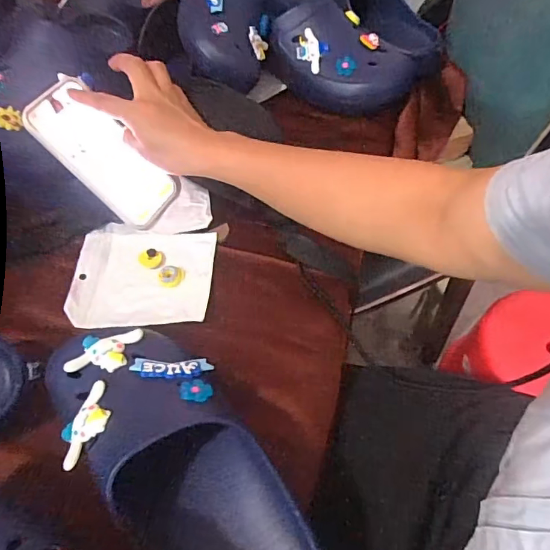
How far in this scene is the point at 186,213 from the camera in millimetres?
542

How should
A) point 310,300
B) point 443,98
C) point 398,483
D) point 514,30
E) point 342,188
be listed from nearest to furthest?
point 398,483 < point 342,188 < point 310,300 < point 514,30 < point 443,98

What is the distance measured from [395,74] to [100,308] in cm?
47.8

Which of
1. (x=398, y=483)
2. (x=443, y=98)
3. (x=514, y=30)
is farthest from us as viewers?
(x=443, y=98)

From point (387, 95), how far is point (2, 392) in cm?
55.8

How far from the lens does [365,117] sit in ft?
2.032

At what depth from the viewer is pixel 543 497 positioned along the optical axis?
0.227 meters

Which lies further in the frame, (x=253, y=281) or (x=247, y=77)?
(x=247, y=77)

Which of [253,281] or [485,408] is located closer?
[485,408]

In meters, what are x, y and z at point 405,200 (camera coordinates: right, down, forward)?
(0.115, -0.065, 0.407)

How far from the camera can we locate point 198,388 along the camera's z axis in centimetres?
35.1

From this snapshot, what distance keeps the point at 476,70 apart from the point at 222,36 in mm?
346

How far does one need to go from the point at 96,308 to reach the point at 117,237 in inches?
3.52

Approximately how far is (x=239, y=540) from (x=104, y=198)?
37.0 cm

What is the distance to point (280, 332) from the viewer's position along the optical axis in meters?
0.453

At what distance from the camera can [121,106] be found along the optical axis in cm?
46.1

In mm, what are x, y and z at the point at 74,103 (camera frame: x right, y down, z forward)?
(-212, -181, 489)

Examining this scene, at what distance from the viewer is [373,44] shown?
0.620m

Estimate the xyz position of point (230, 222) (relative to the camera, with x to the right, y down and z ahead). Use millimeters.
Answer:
(-52, -61, 536)

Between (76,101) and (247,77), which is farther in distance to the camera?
(247,77)

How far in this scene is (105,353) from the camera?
1.246ft

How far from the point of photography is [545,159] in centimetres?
29.4

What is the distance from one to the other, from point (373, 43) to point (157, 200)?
35.7 centimetres
